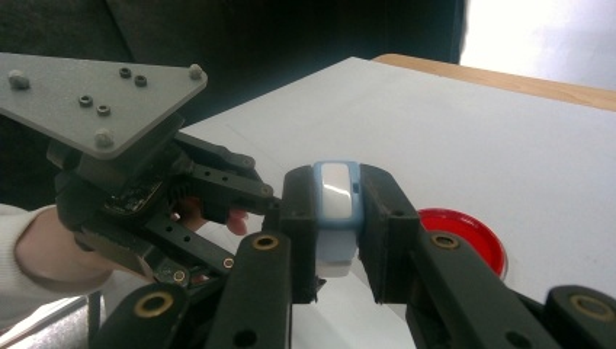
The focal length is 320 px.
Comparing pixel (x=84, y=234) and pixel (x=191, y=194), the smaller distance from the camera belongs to pixel (x=84, y=234).
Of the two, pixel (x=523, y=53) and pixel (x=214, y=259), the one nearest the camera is pixel (x=214, y=259).
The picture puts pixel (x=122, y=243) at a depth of 13.4 centimeters.
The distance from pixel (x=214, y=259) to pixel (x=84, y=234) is 5.7 centimeters.
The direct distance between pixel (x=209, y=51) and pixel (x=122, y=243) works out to 112.3 centimeters.
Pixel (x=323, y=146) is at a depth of 37.9 centimeters.
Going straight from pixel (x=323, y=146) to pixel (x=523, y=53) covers 147.7 centimeters.
